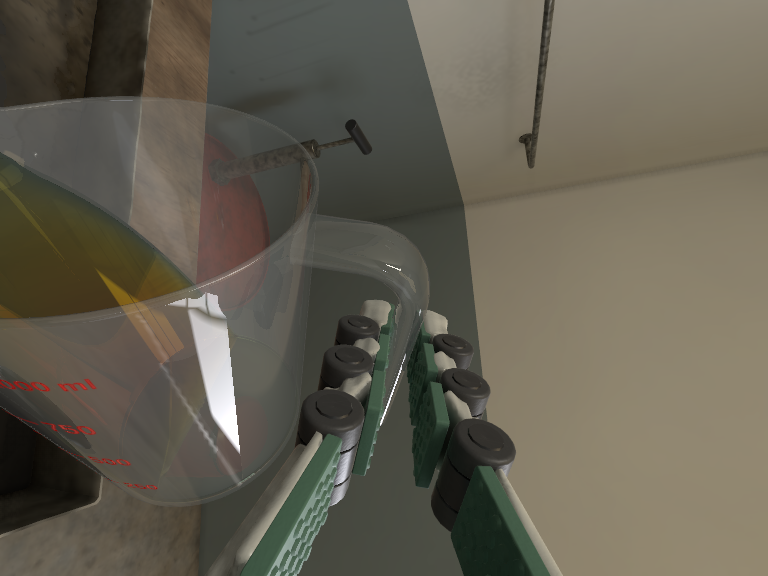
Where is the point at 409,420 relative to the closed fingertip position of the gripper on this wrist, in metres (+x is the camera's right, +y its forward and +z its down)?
(0.080, 1.145, 0.424)

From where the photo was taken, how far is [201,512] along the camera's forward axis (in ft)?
4.80

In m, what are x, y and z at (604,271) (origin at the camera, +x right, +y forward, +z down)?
(0.692, 1.200, -0.052)

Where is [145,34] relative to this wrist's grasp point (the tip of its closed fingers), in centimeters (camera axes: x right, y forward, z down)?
(-19.8, 16.1, -22.8)

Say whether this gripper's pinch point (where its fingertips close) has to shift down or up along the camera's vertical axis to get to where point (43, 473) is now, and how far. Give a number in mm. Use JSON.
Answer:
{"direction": "down", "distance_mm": 92}

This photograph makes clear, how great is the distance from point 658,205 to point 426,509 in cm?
120.3

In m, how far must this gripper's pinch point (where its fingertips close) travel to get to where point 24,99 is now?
0.32

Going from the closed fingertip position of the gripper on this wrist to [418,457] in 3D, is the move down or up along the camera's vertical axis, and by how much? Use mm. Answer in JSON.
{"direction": "down", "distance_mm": 21}

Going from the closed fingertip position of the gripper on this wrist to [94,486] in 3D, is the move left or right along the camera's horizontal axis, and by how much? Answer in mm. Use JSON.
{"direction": "left", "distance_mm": 183}

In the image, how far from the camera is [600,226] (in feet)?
4.04

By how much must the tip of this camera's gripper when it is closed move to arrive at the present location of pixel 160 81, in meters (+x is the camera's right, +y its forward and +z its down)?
(-0.236, 0.245, -0.236)

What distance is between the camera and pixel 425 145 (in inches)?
39.78

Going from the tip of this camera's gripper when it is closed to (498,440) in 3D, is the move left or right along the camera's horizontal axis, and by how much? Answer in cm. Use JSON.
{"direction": "right", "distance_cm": 2.1}

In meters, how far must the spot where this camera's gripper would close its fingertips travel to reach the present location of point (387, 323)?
0.01

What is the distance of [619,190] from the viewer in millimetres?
1234

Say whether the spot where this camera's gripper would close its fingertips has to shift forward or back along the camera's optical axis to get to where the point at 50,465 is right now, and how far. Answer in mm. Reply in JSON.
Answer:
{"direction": "forward", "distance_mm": 92}

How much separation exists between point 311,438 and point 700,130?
1338mm

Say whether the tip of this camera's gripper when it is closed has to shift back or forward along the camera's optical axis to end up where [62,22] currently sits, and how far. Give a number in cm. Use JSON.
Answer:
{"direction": "forward", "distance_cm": 14.4}

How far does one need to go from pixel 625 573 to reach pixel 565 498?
219 millimetres

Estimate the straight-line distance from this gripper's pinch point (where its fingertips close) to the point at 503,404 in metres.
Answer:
1.18
